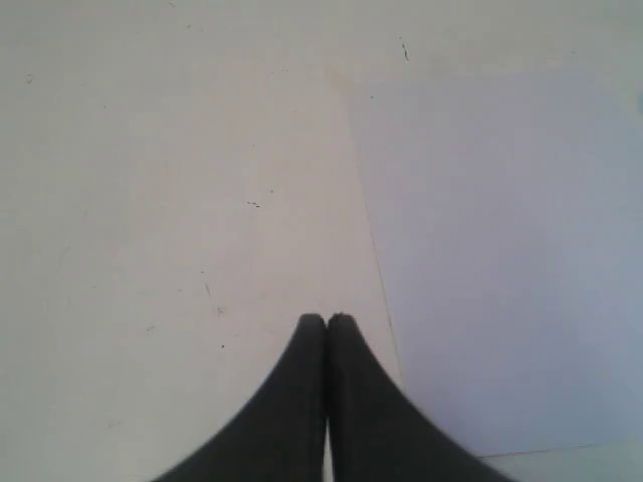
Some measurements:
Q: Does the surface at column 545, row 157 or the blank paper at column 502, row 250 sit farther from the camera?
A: the surface at column 545, row 157
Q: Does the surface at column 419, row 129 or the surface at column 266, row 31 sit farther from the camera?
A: the surface at column 266, row 31
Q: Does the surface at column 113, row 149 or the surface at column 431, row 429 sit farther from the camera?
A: the surface at column 113, row 149
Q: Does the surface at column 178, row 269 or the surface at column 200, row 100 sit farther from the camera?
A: the surface at column 200, row 100
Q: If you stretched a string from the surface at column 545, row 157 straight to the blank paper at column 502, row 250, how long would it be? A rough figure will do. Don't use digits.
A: ninety-six millimetres
